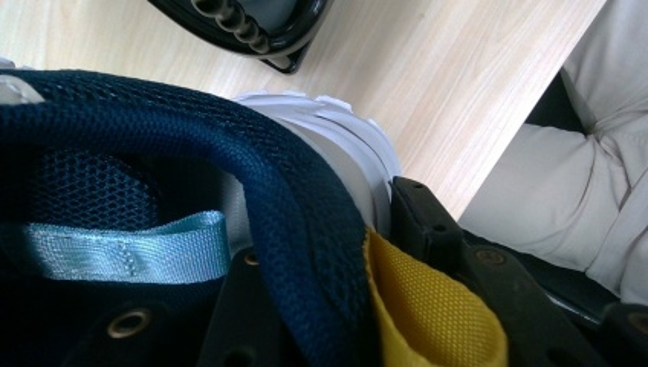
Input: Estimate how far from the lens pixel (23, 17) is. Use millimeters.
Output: 359 mm
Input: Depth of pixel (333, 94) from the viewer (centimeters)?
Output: 35.9 cm
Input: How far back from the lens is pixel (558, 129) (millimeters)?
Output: 505 mm
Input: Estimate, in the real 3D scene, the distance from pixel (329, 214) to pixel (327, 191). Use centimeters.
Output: 0.6 cm
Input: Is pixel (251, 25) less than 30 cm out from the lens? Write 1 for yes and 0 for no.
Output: 1
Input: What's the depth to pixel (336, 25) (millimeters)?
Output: 344 mm
